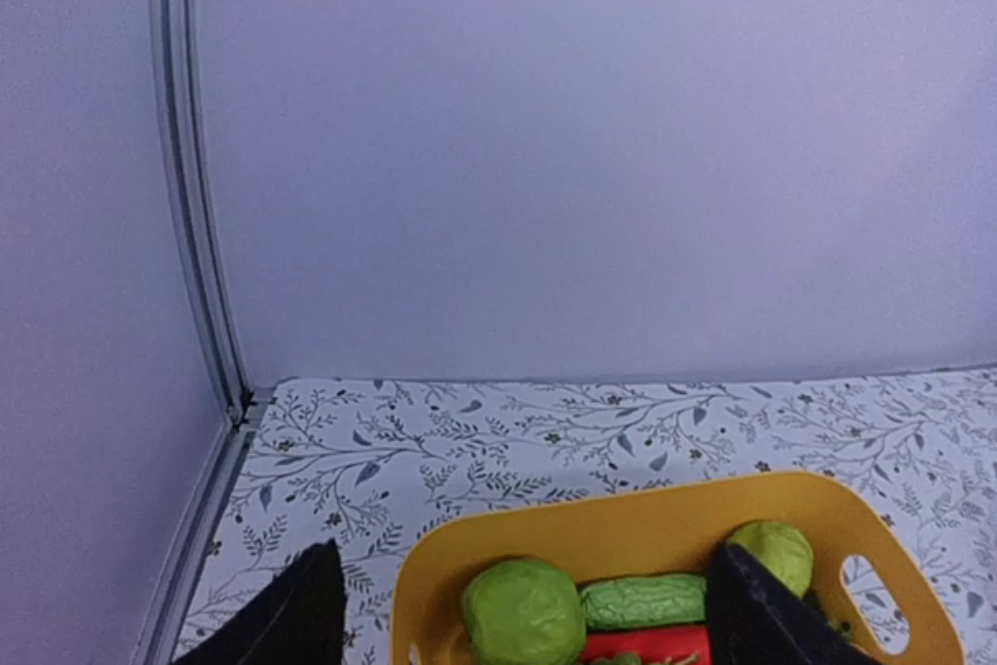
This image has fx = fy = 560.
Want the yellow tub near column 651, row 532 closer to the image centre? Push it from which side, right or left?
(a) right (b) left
a
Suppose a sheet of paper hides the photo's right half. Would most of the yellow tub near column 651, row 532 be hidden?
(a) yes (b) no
a
